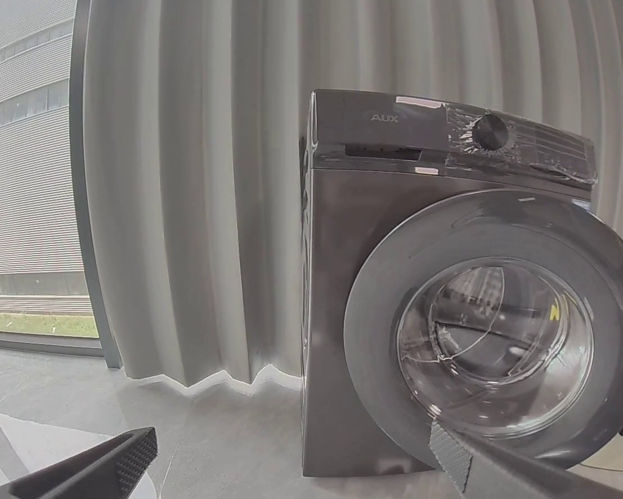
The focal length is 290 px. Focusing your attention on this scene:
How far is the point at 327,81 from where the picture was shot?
2.677ft

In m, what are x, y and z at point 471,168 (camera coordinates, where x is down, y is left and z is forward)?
(-0.137, -0.265, 0.453)

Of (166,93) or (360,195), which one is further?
(166,93)

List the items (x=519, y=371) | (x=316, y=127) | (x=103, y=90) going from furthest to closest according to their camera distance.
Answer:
(x=103, y=90) > (x=519, y=371) > (x=316, y=127)

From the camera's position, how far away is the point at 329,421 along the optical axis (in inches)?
21.75

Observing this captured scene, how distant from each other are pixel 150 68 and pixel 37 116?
0.725 metres

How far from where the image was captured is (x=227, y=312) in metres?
0.916

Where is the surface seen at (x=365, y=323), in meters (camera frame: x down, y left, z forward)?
(0.121, -0.090, 0.472)

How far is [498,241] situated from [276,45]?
769mm

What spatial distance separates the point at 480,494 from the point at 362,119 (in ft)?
1.505

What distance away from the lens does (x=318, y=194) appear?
1.504 feet

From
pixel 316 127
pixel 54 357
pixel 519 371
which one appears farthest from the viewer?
pixel 54 357

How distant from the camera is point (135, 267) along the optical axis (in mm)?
855

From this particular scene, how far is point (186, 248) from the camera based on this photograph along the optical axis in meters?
0.843

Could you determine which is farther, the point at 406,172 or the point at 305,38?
the point at 305,38

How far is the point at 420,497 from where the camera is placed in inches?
21.55

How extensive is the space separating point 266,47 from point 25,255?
1434mm

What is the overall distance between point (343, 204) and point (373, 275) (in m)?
0.121

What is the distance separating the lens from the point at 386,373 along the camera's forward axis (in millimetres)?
501

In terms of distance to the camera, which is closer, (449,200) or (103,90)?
(449,200)

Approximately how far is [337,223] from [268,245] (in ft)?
1.541

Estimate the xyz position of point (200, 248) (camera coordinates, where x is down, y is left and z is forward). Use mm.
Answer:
(-8, 346, 874)

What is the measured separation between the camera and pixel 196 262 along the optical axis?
2.858ft
